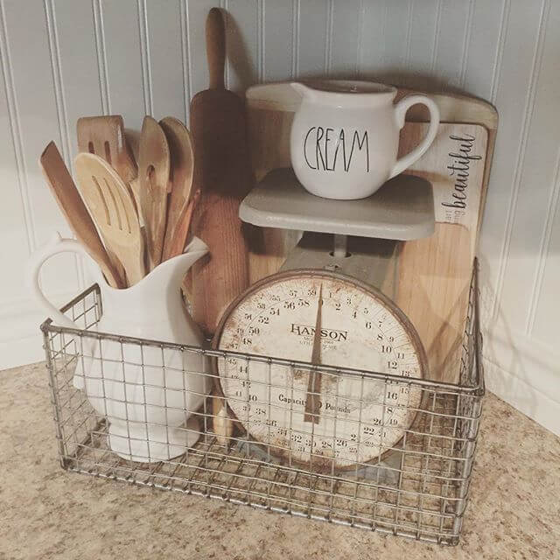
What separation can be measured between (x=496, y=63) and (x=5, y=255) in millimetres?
717

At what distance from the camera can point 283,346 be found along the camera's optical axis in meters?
0.75

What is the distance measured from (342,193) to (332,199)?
0.02 metres

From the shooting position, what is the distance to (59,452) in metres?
0.78

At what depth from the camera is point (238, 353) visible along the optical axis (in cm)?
68

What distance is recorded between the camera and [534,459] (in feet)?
2.72

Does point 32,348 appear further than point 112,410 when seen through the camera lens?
Yes

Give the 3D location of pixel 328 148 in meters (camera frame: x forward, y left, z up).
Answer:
(0.73, -0.05, 0.15)

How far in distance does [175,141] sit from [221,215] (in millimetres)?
188

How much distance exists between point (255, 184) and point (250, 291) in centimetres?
26

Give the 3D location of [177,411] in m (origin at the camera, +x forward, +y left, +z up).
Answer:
(0.76, 0.12, -0.15)

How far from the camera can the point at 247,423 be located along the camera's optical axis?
78 centimetres

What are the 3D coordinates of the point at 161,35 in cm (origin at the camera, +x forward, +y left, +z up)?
(89, 16, 33)

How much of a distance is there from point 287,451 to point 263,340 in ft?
0.46

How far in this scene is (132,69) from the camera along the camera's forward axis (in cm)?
90

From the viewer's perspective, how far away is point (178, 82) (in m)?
0.93

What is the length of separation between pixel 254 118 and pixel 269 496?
0.52 meters

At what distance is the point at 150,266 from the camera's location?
2.43 ft

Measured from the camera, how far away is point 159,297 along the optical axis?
740mm

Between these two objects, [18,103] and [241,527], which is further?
[18,103]

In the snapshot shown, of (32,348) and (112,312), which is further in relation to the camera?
(32,348)
